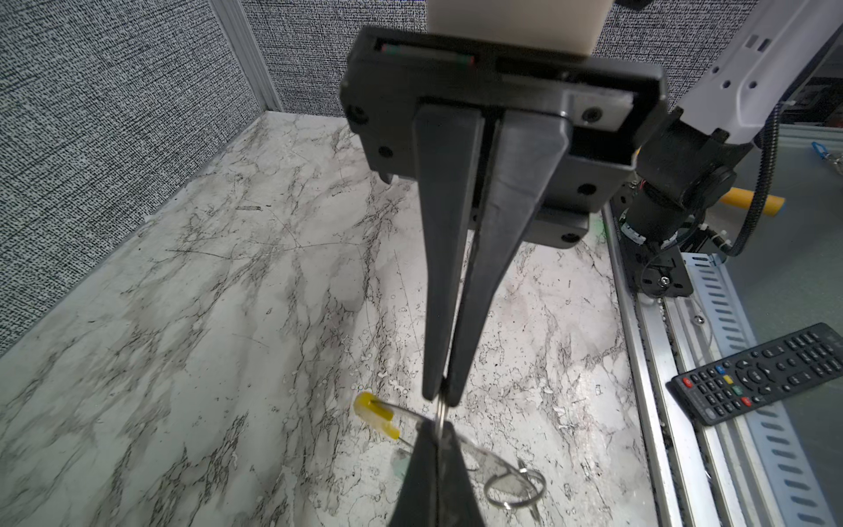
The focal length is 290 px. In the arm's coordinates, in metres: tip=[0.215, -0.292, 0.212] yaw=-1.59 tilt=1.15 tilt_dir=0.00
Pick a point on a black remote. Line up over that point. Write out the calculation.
Black remote: pixel (774, 370)
Going straight down, the gripper lands at: (441, 497)
Error right in the image ~ 0.327 m
Error up in the image ~ 0.088 m
Image right, in the arm's axes = (cos(yaw), sin(yaw)) = (cos(-1.59), sin(-1.59)) = (-0.019, -1.000)
Image up, in the arm's axes = (-sin(yaw), cos(yaw)) = (1.000, -0.019)
Move = error right * image right + error up * image up = 0.327 * (-0.019, -1.000) + 0.088 * (1.000, -0.019) = (0.082, -0.329) m
Goal = tip + move = (0.215, -0.292) + (0.082, -0.329) = (0.297, -0.621) m
Distance to move = sqrt(0.082**2 + (-0.329)**2) = 0.339 m
Lined up already (within 0.02 m)? 0.339 >= 0.02, so no
